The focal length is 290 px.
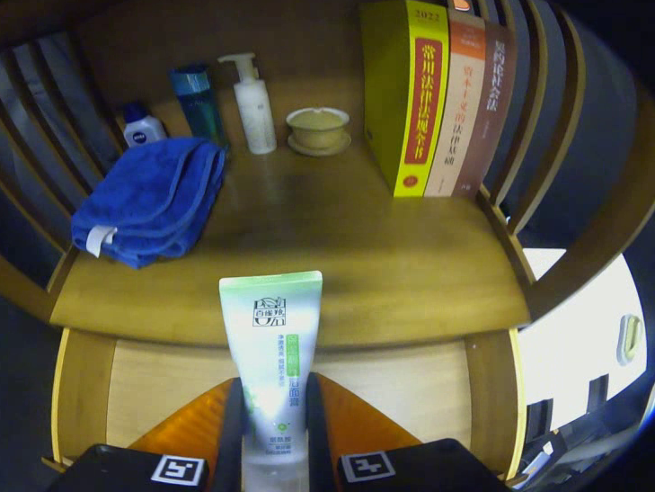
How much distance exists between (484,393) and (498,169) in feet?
0.993

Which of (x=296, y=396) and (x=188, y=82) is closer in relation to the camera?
(x=296, y=396)

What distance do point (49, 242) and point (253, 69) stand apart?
362 mm

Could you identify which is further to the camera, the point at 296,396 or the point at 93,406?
the point at 93,406

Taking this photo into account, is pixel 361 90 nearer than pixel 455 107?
No

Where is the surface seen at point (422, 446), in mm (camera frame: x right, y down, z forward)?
(32, 66, 65)

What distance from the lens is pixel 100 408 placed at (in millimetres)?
249

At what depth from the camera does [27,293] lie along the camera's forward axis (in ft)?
0.626

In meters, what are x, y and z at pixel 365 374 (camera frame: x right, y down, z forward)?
(0.052, 0.177, 0.326)

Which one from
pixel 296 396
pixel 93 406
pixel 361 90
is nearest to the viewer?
pixel 296 396

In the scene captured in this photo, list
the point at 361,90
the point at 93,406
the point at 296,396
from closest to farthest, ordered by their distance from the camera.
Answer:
the point at 296,396 < the point at 93,406 < the point at 361,90

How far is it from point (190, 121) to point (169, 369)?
0.393 m

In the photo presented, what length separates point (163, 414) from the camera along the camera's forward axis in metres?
0.279

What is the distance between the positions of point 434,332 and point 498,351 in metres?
0.109

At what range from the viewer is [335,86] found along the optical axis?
0.367 meters

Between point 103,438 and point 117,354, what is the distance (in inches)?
6.16

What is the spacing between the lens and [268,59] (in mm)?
319

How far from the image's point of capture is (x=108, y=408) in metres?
0.266

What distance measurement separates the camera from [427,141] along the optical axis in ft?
0.927

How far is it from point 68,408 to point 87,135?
0.437m

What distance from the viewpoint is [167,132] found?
396 millimetres

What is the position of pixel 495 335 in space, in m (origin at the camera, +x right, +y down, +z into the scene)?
(0.195, 0.107, 0.279)

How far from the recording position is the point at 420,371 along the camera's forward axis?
1.078 feet
